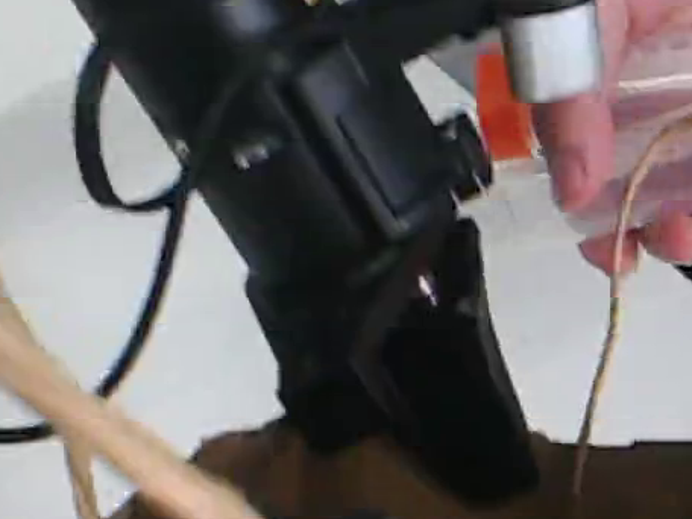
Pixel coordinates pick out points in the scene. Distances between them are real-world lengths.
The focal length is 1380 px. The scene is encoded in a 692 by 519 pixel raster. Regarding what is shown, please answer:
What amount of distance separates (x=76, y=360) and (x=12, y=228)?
9.8 cm

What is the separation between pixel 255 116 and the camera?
32.9cm

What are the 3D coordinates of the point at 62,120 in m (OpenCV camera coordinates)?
(-0.160, -0.078, 0.776)

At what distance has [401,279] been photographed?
1.100 feet

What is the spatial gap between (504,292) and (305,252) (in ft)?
1.221

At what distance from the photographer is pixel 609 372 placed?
67.6cm

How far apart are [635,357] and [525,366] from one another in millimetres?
57

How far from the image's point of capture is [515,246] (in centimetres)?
72.5

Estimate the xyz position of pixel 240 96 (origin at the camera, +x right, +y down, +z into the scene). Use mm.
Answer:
(-25, -39, 329)

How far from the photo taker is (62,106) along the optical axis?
784 mm

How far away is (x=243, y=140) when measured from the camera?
33.3 cm

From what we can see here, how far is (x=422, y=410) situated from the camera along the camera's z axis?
1.139 ft

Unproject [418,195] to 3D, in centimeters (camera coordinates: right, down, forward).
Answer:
(1.8, -1.6, 33.8)

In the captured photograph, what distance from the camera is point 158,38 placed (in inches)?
13.20

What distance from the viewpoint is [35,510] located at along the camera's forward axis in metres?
0.605

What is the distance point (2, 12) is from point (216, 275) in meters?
0.254
